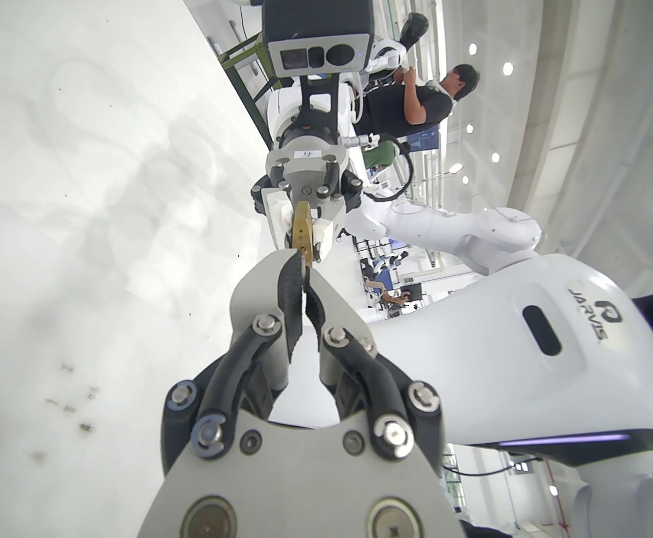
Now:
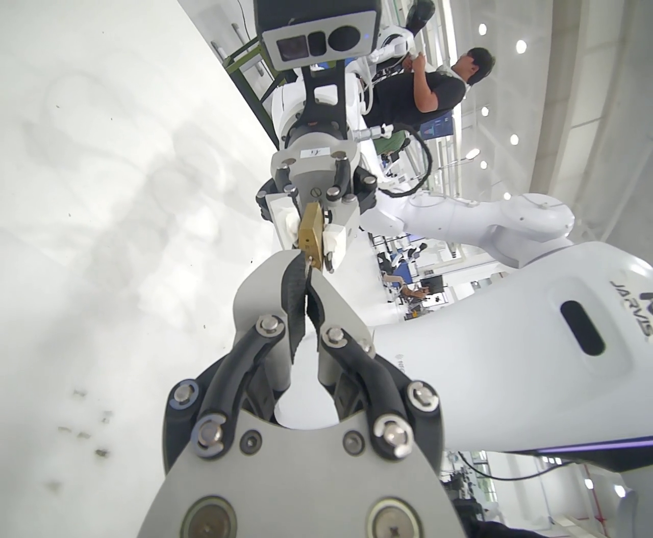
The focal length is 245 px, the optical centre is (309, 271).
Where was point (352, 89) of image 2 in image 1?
[344, 98]
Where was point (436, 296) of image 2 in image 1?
[415, 304]
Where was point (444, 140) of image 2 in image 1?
[430, 153]
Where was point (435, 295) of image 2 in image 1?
[413, 303]
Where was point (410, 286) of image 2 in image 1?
[390, 293]
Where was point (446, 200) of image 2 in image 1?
[425, 209]
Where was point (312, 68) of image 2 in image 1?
[309, 77]
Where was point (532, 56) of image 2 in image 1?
[517, 78]
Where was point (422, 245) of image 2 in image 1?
[404, 253]
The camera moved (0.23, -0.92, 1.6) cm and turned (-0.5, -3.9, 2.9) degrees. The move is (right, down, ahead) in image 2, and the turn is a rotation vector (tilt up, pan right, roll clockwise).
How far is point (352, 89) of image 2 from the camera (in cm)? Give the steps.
In image 1: (344, 98)
Lens distortion: too large to triangulate
Estimated depth ≈ 25.4 cm
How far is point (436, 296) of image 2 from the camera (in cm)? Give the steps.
In image 1: (415, 304)
Lens distortion: small
Corrected for the turn = (415, 304) rotated by (0.5, 3.9, -2.9) degrees = (437, 297)
Shift in x = 437 − 436 = 1 px, too small to triangulate
Estimated depth ≈ 545.5 cm
